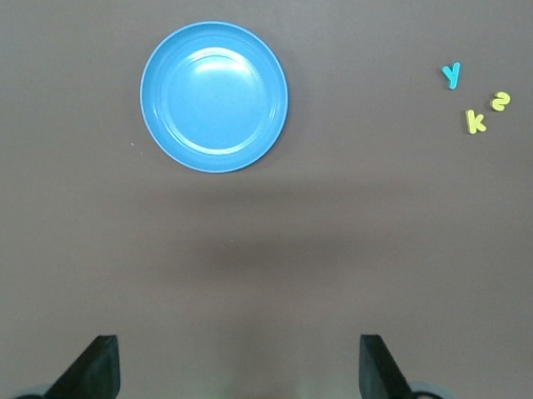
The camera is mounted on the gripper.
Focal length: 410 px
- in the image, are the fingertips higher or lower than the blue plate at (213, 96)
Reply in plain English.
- In the image, the fingertips appear lower than the blue plate at (213, 96).
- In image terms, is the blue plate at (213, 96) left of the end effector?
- yes
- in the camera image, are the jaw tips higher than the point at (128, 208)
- No.
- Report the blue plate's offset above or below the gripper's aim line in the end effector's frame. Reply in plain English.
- 155 millimeters up in the tool frame.
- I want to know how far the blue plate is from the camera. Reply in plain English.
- Approximately 559 millimeters.
